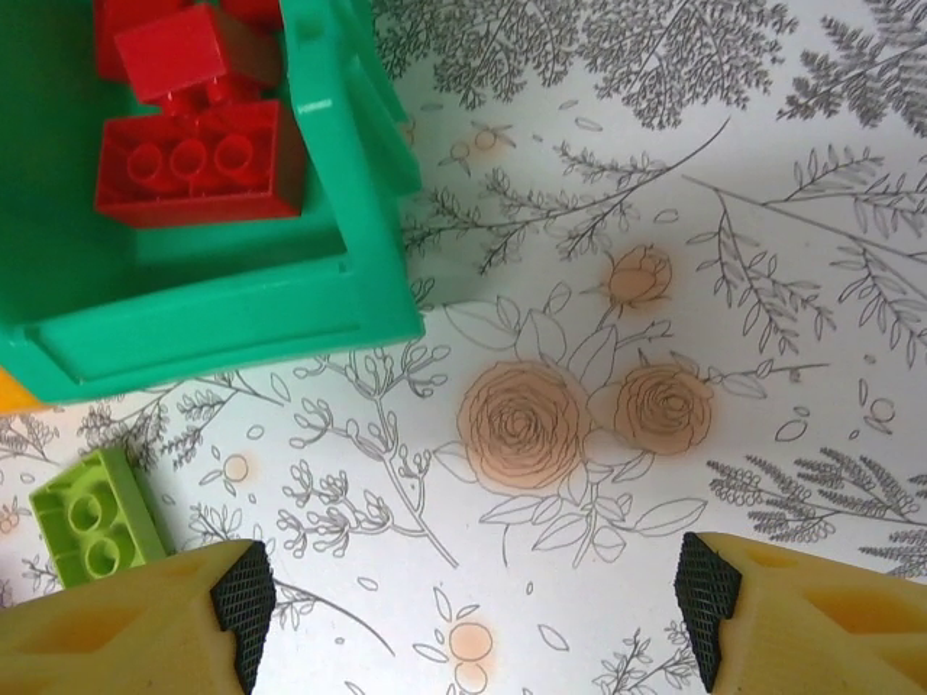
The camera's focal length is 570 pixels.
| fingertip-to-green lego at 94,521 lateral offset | 12.7 centimeters to the left |
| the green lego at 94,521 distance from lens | 18.9 centimeters |
